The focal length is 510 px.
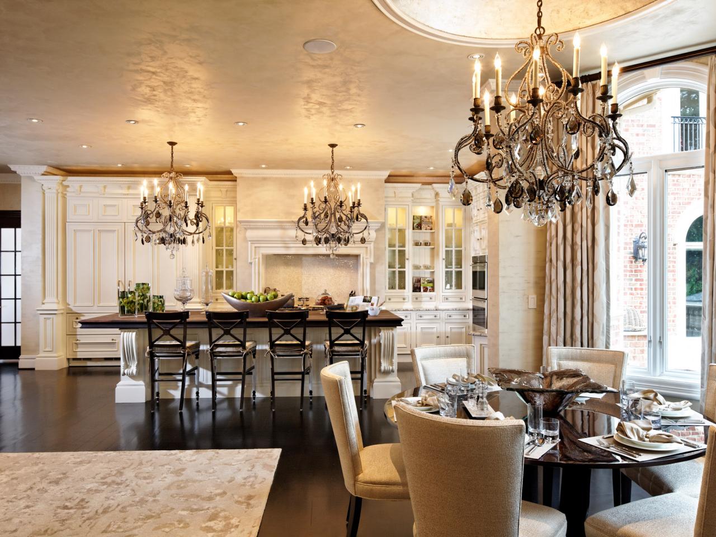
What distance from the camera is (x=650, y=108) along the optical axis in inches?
158

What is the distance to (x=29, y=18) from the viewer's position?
303cm

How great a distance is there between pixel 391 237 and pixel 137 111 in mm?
4477

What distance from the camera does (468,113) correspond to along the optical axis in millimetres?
5012

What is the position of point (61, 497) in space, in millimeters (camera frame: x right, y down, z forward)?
(-1830, 1412, 3164)

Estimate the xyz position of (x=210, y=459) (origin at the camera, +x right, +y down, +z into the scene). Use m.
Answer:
(-1.10, 1.42, 3.80)

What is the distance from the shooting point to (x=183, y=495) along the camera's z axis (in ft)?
10.4

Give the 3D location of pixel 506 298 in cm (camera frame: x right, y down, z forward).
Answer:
(117, 24, 403)

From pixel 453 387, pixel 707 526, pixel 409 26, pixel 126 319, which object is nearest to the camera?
pixel 707 526

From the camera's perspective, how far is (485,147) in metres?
5.49

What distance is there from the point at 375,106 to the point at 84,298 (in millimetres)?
5612

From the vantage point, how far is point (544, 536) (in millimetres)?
1837

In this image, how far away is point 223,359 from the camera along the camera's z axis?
18.5 feet

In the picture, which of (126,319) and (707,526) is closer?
(707,526)

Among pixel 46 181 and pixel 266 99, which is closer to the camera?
pixel 266 99

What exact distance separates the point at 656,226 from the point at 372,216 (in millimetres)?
4422

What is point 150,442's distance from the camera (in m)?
4.21

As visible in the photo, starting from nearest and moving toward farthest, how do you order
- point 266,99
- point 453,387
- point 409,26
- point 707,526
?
point 707,526
point 453,387
point 409,26
point 266,99

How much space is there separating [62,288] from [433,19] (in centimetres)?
687

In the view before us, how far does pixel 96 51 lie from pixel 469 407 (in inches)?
131

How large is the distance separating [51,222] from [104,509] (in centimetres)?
593

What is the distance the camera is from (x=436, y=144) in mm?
6234

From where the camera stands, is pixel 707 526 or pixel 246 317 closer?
pixel 707 526
